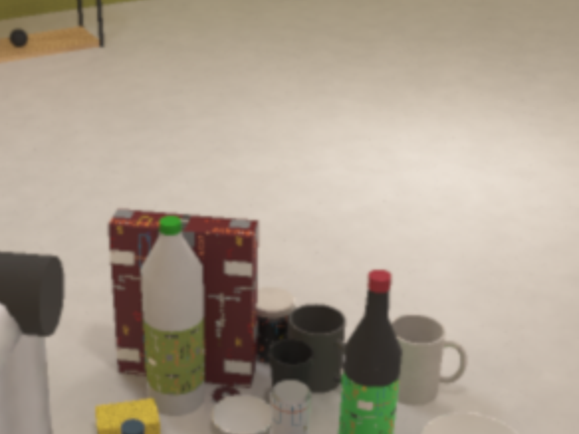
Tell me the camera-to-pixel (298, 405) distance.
1.30 m, roughly.
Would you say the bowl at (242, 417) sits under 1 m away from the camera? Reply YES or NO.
NO
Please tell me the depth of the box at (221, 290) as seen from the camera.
I'd estimate 1.46 m.
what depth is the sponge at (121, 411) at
That's 1.41 m.
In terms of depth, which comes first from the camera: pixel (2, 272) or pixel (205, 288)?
That would be pixel (2, 272).
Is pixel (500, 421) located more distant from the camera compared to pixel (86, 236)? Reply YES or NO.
NO
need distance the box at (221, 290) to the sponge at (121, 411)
Close to 0.23 m.
